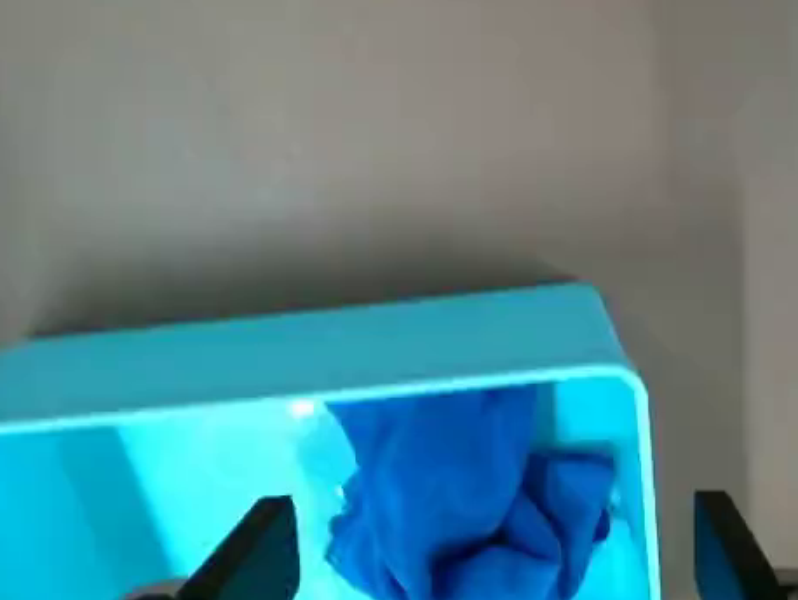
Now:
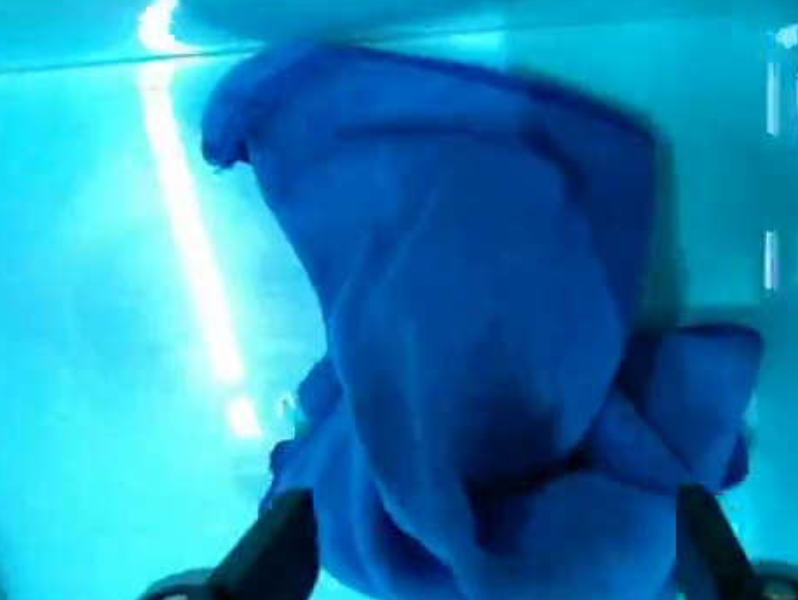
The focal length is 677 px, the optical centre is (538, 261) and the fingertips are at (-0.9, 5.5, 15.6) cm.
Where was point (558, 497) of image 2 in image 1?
[482, 561]
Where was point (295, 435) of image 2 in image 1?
[344, 512]
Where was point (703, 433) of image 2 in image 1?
[577, 514]
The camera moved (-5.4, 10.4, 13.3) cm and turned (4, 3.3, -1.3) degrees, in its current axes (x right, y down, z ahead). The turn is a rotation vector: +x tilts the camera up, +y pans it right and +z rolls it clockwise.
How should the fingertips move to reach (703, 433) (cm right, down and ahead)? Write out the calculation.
Same point in image 1: (577, 514)
Lens distortion: small
With the camera's turn undone = (577, 514) rotated by (-4, -3.3, 1.3) degrees = (532, 569)
Shift in x = 532 - 703 = -171 px
Pixels from centre = 532 - 538 = -6 px
Depth = (focal length × move right - pixels from centre × move ahead) / shift = (677 × (-5.4) - (-6) × 13.3) / (-171) = (-3655.8 - (-79.8)) / (-171) = -3576 / (-171) = 20.9 cm
Right of the camera = (x - centre x) × depth / focal length = (703 - 538) × 20.9 / 677 = 5.1 cm
Down from the camera = (y - centre y) × depth / focal length = (433 - 261) × 20.9 / 677 = 5.3 cm
From the fingertips = (right, down, depth) - fingertips = (5.1, 5.3, 20.9) - (-0.9, 5.5, 15.6) = (6.0, -0.2, 5.3) cm
Between the fingers? no
